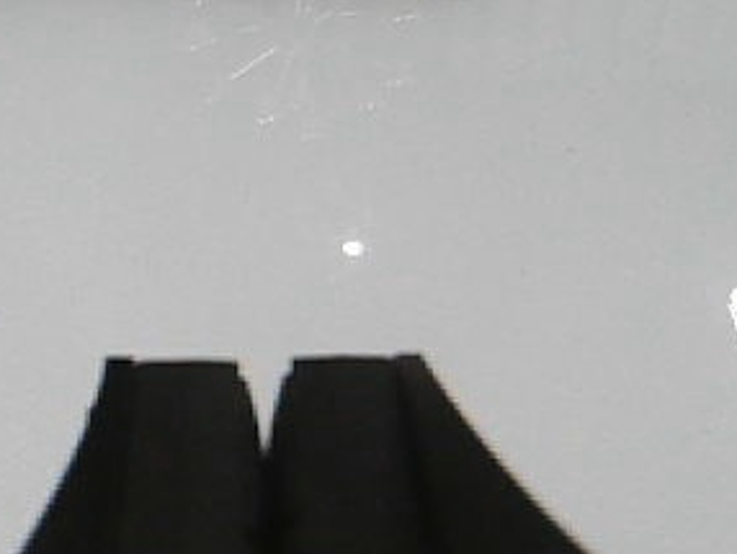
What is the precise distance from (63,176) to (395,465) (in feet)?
1.22

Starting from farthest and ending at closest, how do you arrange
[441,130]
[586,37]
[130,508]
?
1. [586,37]
2. [441,130]
3. [130,508]

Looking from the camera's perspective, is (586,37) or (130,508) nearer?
(130,508)

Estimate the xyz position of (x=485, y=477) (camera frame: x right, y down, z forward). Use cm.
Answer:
(0.8, 1.5, 9.8)

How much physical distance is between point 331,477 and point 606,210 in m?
0.37

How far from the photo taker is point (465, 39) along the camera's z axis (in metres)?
0.56

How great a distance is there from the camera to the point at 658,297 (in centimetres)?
42.2

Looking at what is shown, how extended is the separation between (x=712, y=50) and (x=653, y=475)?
0.27 m

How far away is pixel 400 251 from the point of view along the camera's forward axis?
432 mm

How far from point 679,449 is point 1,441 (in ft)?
0.61

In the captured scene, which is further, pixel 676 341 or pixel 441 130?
pixel 441 130

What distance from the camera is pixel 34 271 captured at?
408 millimetres

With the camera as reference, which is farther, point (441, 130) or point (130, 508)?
point (441, 130)

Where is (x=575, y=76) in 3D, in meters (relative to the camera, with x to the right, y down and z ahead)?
(0.088, -0.085, 0.544)

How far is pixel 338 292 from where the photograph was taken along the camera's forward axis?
41.1cm

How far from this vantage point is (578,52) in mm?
562

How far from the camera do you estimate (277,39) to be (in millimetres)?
554

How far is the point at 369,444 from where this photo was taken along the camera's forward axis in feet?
0.35

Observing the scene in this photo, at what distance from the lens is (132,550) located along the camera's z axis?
8.9 centimetres

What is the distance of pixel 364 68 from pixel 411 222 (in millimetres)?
115

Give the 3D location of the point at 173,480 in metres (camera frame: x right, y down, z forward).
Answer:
(-0.015, 0.015, 0.096)

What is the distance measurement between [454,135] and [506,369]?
137mm

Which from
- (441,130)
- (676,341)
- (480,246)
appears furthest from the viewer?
(441,130)
